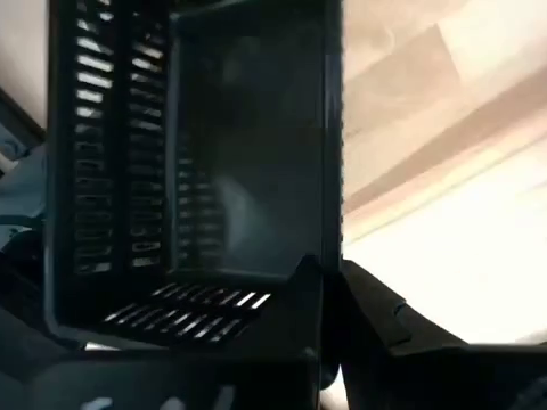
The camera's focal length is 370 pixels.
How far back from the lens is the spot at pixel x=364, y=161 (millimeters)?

277

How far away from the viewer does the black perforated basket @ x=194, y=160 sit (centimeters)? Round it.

18

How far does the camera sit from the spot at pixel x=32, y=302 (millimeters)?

198

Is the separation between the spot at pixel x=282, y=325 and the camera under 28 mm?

no

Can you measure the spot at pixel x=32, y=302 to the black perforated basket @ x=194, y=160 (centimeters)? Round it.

11

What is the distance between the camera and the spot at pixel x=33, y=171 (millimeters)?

269

